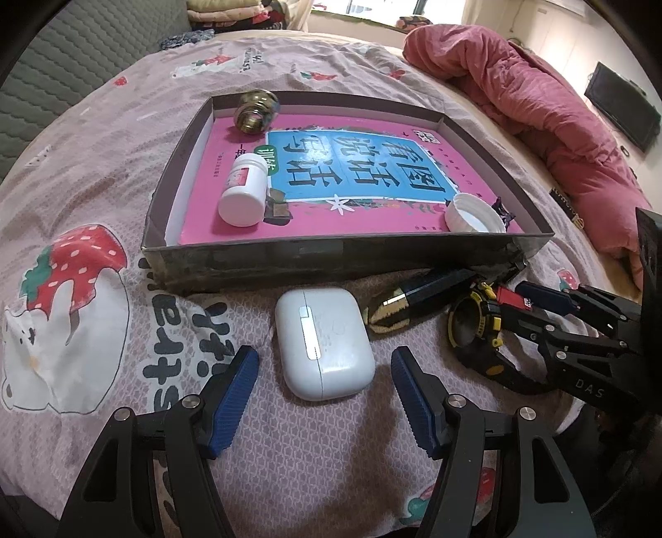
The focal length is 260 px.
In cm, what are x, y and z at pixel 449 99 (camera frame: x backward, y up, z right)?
(-38.4, 38.4, 25.5)

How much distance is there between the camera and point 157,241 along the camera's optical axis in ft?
0.354

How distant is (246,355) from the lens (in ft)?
0.339

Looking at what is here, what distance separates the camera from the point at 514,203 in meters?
0.201

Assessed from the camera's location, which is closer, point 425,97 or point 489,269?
point 489,269

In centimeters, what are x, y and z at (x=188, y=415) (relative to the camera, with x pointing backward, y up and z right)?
(-6.4, -4.1, -4.4)

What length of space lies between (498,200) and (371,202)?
0.405ft

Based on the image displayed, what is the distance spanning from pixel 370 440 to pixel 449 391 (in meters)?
0.053

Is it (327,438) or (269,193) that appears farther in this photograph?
(269,193)

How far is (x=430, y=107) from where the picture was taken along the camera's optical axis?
377mm

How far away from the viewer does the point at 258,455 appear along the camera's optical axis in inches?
3.67

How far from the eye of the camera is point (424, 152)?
24.1 centimetres

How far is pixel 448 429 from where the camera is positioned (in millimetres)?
65

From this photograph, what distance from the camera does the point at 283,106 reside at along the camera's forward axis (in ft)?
0.774

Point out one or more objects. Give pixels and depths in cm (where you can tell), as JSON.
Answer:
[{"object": "dark screen", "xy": [624, 108]}, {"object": "dark shallow box", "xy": [331, 257], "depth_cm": 12.6}, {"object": "brass knob", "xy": [254, 110], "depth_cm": 18.4}, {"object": "crumpled red quilt", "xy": [516, 83]}, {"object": "white pill bottle", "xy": [244, 190], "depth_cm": 12.5}, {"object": "grey quilted backrest", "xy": [83, 62]}]

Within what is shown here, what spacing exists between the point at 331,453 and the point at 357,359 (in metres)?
0.047

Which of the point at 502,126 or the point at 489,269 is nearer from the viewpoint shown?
the point at 489,269

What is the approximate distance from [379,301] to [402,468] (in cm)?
9.2
